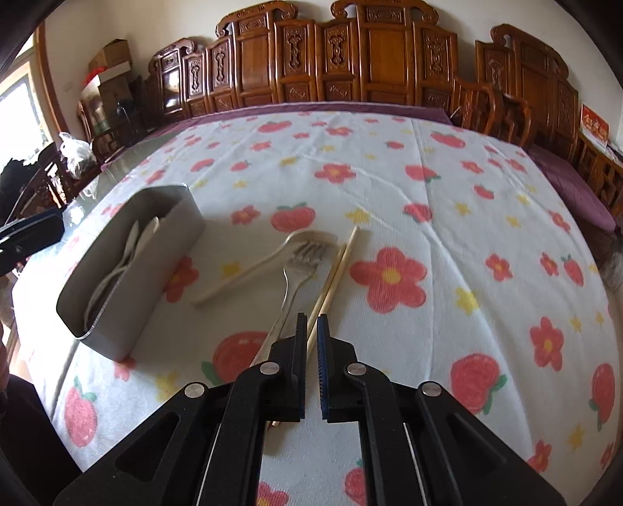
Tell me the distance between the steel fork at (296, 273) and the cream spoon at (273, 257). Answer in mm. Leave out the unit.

36

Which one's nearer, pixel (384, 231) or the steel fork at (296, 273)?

steel fork at (296, 273)

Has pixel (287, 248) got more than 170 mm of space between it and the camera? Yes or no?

yes

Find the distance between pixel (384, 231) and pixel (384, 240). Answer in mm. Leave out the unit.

13

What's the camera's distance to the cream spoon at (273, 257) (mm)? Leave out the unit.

222

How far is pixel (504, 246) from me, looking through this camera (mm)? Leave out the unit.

204

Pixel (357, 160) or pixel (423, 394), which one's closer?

pixel (423, 394)

